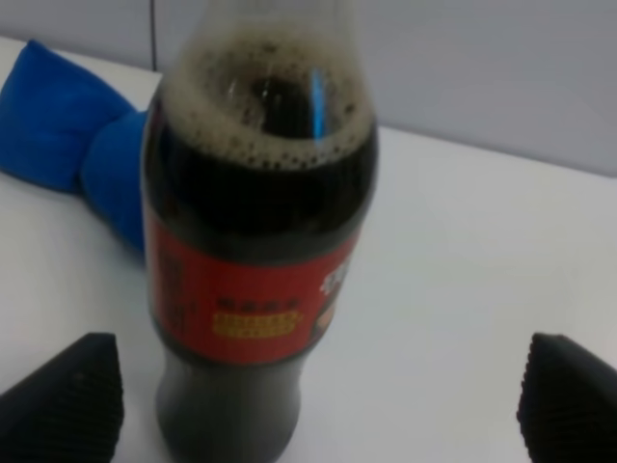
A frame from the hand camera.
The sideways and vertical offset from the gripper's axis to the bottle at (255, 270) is 0.017 metres to the left and 0.013 metres up.
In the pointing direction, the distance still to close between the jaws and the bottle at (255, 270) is 0.027 metres.
